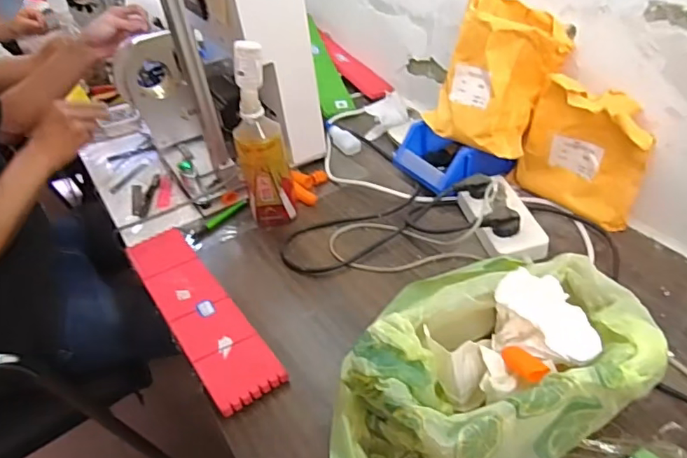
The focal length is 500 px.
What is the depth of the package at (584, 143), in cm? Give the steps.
Endpoints: (621, 91), (578, 215)
Real size ≈ 17.6 cm
Size in pixels = sqrt((621 - 578)^2 + (215 - 91)^2) = 131 px
Depth = focal length * real size / size in pixels = 500 * 17.6 / 131 = 67.2 cm
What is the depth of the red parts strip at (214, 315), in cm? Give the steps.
Endpoints: (156, 235), (257, 399)
Real size ≈ 24.9 cm
Size in pixels = sqrt((257 - 156)^2 + (399 - 235)^2) = 193 px
Depth = focal length * real size / size in pixels = 500 * 24.9 / 193 = 64.5 cm
